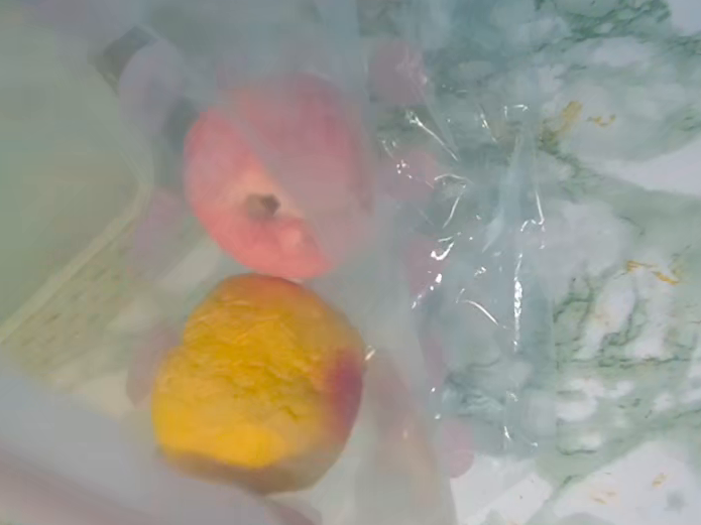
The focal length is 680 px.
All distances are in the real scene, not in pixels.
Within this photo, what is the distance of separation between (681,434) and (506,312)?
98 mm

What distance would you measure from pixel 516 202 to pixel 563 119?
0.047 meters

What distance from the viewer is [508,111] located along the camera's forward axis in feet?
1.121

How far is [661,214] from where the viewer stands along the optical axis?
31.7 centimetres

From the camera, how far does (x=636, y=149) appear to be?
0.323 m

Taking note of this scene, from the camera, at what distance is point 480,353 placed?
0.333m

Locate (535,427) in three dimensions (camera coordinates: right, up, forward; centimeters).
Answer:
(9.2, -7.4, 32.2)

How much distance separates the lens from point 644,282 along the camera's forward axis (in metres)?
0.316

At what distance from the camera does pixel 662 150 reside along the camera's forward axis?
1.050 feet

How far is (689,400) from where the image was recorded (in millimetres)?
306

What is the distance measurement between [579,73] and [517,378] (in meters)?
0.149

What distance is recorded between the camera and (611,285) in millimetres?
320

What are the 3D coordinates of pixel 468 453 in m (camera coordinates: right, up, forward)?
(0.060, -0.086, 0.329)

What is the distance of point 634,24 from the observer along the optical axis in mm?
330

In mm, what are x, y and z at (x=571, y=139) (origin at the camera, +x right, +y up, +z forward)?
(115, 59, 331)
